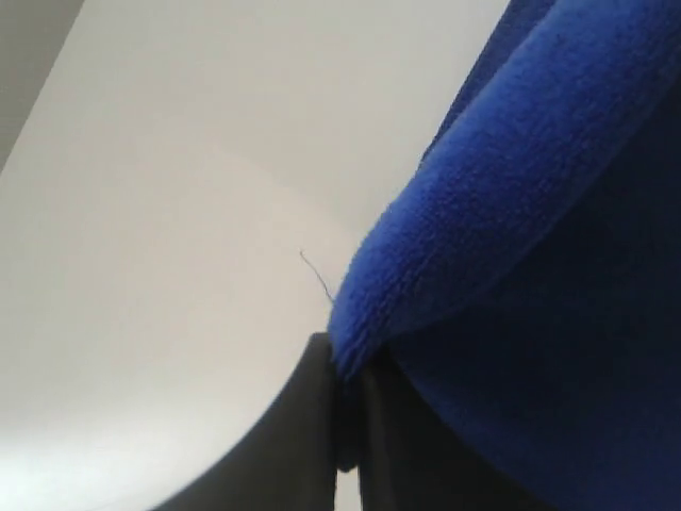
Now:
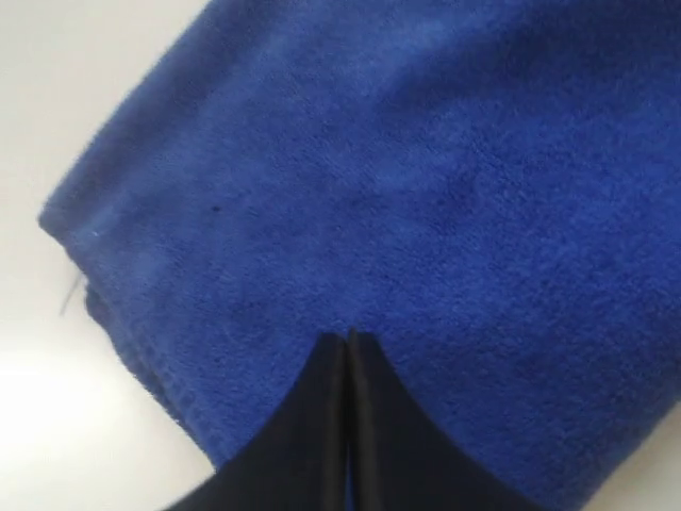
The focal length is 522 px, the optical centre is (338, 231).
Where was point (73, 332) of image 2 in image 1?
[270, 352]
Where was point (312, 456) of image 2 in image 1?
on the gripper
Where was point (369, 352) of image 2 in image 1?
on the gripper
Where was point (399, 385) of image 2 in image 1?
on the gripper
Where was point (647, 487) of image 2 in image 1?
out of view
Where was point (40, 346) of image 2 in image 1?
[242, 367]
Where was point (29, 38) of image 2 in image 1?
[206, 116]
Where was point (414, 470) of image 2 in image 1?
on the gripper
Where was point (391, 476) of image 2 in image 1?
on the gripper
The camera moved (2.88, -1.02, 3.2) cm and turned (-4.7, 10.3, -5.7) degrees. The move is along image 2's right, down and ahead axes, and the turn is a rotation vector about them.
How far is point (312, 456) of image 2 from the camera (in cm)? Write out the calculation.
In image 1: it moves with the camera, so can't triangulate
Depth by eye ≈ 7.1 cm
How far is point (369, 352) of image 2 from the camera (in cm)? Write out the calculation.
In image 1: it moves with the camera, so can't triangulate
Depth by eye ≈ 10.4 cm
